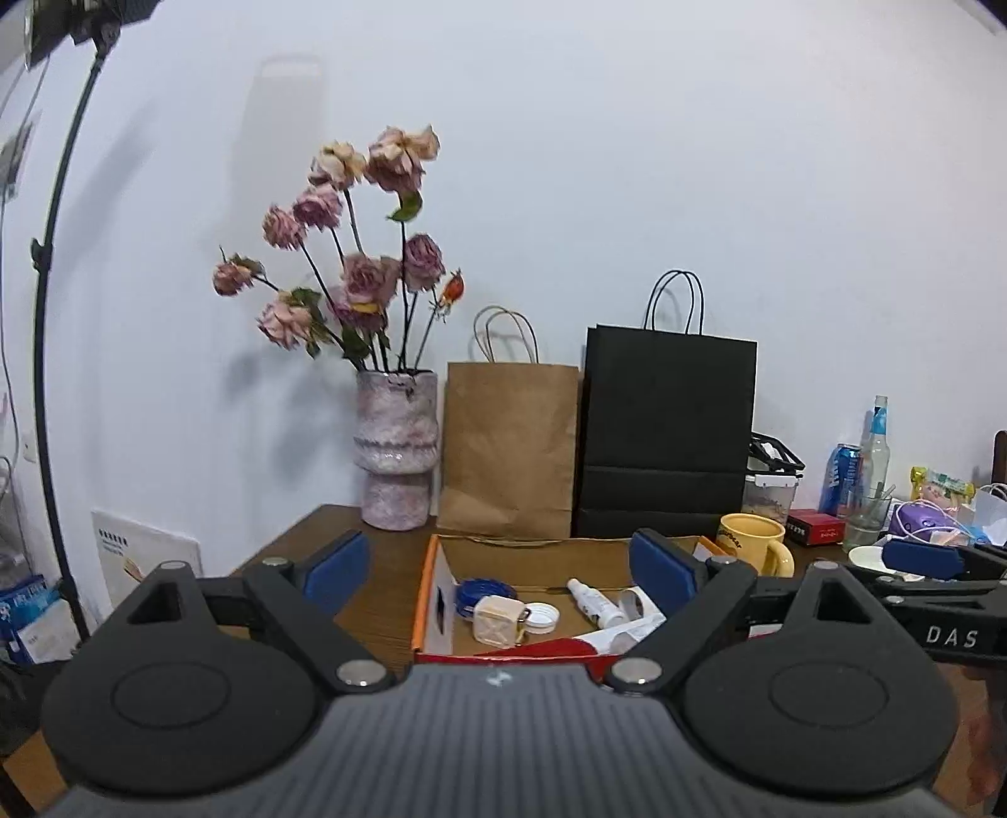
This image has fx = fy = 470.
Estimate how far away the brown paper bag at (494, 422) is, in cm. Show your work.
True span ≈ 20.2 cm
Opposite edges: (444, 419), (575, 427)
Span in pixels = √((575 - 444)² + (427 - 419)²) = 131 px
Distance from the camera = focal length × true span / span in pixels = 470 × 20.2 / 131 = 72.5 cm
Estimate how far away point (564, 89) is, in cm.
67.4
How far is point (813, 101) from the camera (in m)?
0.626
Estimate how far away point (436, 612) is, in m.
0.380
